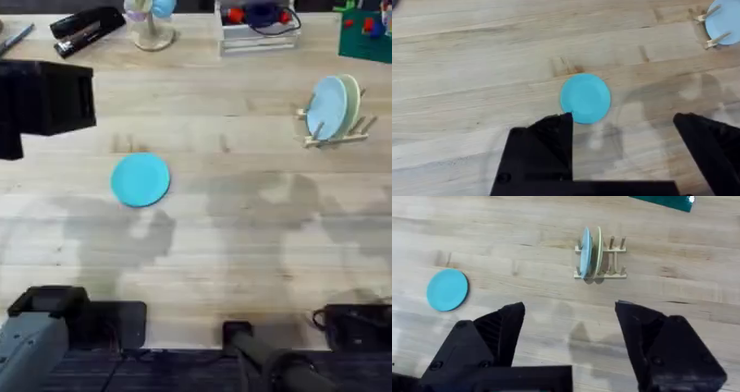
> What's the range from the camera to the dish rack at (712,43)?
54.7 centimeters
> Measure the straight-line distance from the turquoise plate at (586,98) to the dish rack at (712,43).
34.5 centimeters
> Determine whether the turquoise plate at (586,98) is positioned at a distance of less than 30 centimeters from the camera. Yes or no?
No
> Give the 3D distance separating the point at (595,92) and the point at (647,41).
18.8 centimeters
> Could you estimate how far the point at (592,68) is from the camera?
52.9 centimeters
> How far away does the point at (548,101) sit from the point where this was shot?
50.8 centimeters
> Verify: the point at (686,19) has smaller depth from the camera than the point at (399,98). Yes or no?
No
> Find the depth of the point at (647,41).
55.2 centimeters
